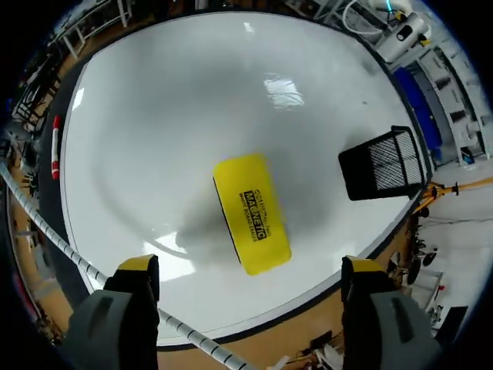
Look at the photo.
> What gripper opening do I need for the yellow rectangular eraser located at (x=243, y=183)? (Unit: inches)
1.9 inches
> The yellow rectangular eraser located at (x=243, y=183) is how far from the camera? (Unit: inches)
5.7 inches
